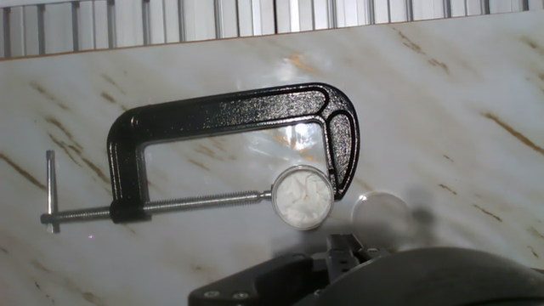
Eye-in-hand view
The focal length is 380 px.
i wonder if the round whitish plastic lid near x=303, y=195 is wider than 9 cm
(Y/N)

N.

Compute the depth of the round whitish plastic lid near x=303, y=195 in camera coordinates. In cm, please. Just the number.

40.6

